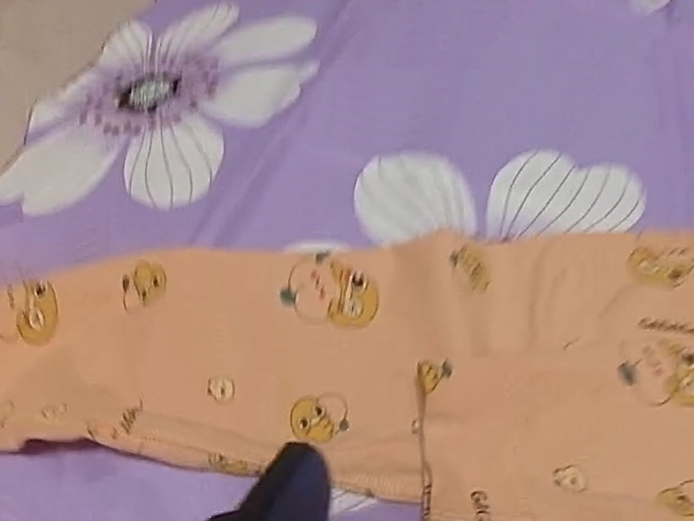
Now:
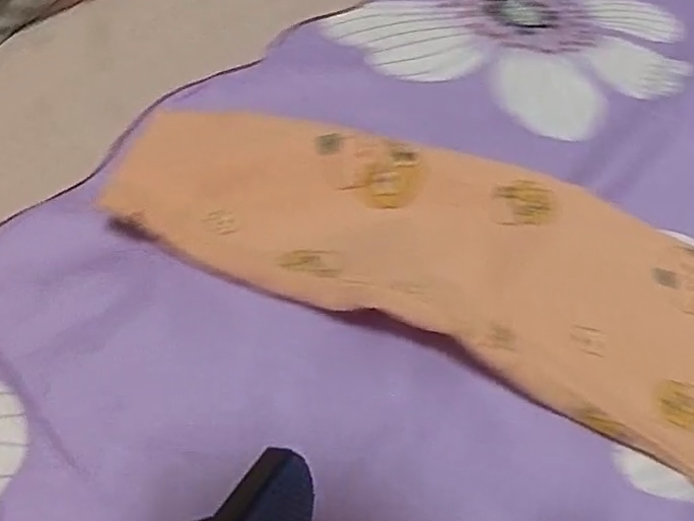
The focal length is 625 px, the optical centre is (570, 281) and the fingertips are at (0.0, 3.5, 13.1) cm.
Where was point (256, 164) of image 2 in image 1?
out of view
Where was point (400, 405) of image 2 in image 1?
[76, 510]
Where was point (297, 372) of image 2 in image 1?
[7, 512]
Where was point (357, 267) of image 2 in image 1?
[20, 406]
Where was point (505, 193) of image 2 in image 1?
[128, 282]
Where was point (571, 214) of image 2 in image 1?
[184, 276]
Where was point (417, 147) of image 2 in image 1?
[52, 276]
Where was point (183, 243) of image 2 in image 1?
out of view
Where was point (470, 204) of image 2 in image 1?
[98, 307]
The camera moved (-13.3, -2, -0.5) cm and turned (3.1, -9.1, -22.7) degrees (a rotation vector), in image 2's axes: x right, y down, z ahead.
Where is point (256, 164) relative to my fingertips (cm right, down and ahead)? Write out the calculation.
Match in image 1: out of view, so can't triangulate
Estimated depth ~ 24.0 cm
Right of the camera ~ -13.5 cm
Down from the camera ~ -5.0 cm
Offset = (right, down, depth) - fingertips = (-13.5, -5.0, 24.0) - (0.0, 3.5, 13.1) = (-13.5, -8.5, 10.9) cm
Between the fingers? no
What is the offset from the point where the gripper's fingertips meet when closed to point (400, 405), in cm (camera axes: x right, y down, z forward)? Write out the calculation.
Match in image 1: (76, 510)
Lens distortion: too large to triangulate
Estimated depth ~ 22.0 cm
Right of the camera ~ -6.3 cm
Down from the camera ~ 4.6 cm
Offset = (right, down, depth) - fingertips = (-6.3, 4.6, 22.0) - (0.0, 3.5, 13.1) = (-6.3, 1.1, 8.9) cm
Between the fingers? no
